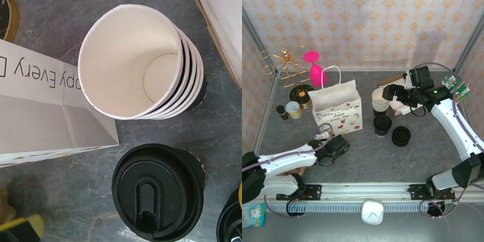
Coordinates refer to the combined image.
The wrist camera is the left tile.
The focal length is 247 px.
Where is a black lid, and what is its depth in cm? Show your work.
Pixel: (159, 191)
Endpoints: (111, 188), (203, 198)
Span in the image = √((203 − 111)² + (198 − 188)²) = 93 px
True span ≈ 8.6 cm
Distance = focal length × true span / span in the image = 247 × 8.6 / 93 = 22.8 cm
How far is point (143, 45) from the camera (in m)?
0.252
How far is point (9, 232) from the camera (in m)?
0.326
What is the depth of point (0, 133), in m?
0.213
